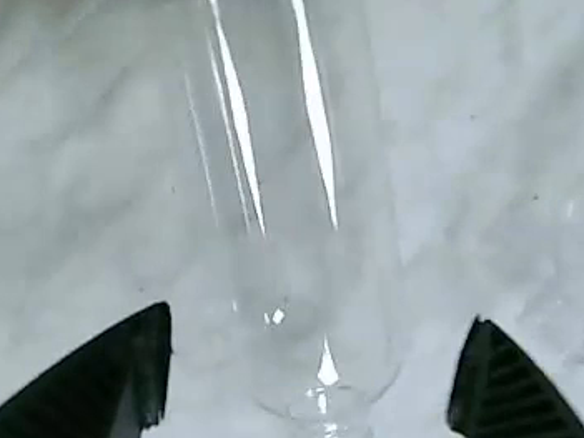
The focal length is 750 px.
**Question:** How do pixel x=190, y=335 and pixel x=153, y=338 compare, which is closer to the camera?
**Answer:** pixel x=153, y=338

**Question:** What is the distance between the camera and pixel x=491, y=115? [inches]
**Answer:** around 7.6 in

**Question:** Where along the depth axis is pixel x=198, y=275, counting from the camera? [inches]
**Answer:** around 7.5 in

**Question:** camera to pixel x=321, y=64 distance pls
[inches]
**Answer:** around 7.3 in

